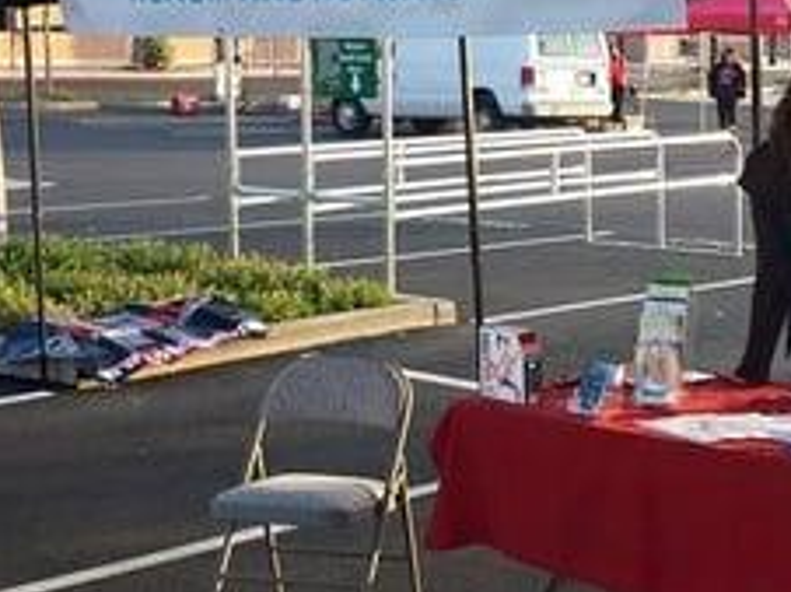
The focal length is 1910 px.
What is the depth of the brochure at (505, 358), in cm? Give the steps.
Edge pixels: (510, 324), (510, 401)
True size: about 20.7 cm
Apparent size = 401 - 324 = 77 px
Distance = focal length * true size / apparent size = 1910 * 20.7 / 77 = 513.5 cm
